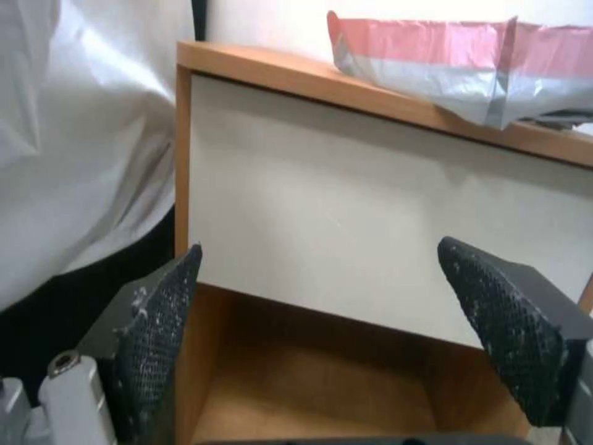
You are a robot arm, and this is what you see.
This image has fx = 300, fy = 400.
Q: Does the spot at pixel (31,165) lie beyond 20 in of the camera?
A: nope
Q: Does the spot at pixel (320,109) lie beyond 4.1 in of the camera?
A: yep
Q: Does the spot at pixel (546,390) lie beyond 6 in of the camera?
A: nope
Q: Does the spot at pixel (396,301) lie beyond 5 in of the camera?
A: yep
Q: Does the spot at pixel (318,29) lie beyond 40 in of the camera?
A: nope
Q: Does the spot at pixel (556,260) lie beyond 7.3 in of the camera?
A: yep
